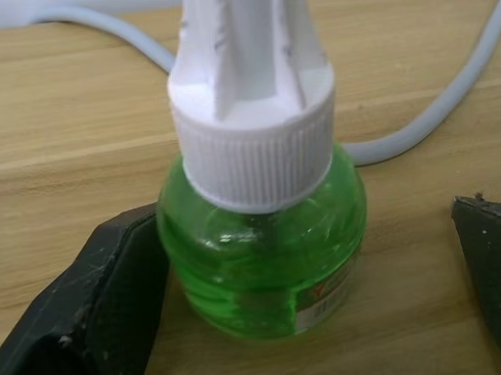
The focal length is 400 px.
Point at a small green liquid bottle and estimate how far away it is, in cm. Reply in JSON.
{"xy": [261, 252], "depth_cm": 6.4}
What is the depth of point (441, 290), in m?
0.10
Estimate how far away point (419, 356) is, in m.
0.09
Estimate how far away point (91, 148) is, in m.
0.12
